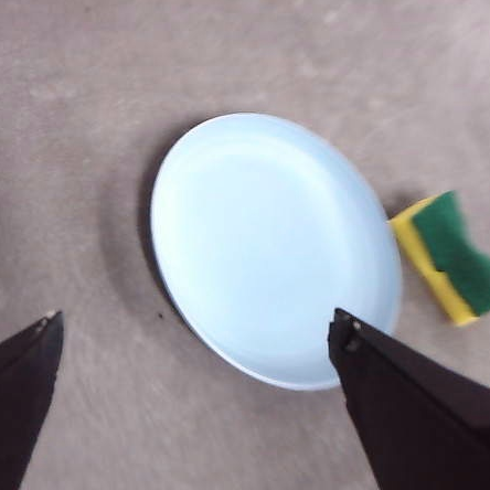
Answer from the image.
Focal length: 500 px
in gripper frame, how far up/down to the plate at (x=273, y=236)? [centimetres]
The gripper should go 7.1 centimetres down.
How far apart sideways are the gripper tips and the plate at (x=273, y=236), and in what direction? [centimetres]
Best guess: 5.7 centimetres right.
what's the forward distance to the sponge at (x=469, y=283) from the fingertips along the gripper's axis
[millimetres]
Approx. 266 millimetres.
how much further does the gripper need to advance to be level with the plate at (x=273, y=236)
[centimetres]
About 25.2 centimetres, forward only.
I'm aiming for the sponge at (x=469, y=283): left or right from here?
Easy: right.
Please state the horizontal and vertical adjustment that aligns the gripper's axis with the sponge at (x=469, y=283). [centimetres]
Shift 22.2 centimetres right and 11.8 centimetres down.
